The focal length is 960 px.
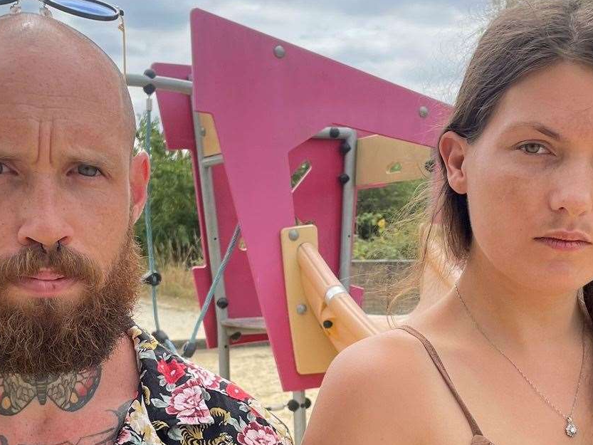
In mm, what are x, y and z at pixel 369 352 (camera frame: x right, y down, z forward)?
(94, 165, 1216)

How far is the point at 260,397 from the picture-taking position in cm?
925

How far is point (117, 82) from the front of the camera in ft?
3.86

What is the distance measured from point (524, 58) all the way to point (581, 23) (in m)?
0.10

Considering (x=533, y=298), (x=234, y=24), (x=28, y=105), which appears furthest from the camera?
(x=234, y=24)

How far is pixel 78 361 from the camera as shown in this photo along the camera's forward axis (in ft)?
3.54

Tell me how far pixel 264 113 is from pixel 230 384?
287cm

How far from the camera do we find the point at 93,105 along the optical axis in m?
1.11

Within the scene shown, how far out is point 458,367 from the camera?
4.10ft

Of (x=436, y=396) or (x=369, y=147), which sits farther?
(x=369, y=147)

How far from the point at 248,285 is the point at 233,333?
0.87 ft

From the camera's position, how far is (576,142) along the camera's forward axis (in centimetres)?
122

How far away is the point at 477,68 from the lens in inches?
53.0

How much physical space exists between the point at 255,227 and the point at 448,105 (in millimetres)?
2456

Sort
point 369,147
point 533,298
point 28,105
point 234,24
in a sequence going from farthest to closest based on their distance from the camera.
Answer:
point 369,147 > point 234,24 > point 533,298 > point 28,105

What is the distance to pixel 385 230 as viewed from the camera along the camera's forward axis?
2.31 metres

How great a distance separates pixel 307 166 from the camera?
536 centimetres

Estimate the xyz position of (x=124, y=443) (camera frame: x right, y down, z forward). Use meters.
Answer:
(-0.19, 0.25, 1.06)

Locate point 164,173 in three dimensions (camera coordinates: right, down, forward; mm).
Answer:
(-3091, -1136, 22985)

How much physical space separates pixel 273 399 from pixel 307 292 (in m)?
5.49

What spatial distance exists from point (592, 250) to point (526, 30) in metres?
0.32

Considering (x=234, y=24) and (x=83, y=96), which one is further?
(x=234, y=24)

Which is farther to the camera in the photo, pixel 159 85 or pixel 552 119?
pixel 159 85
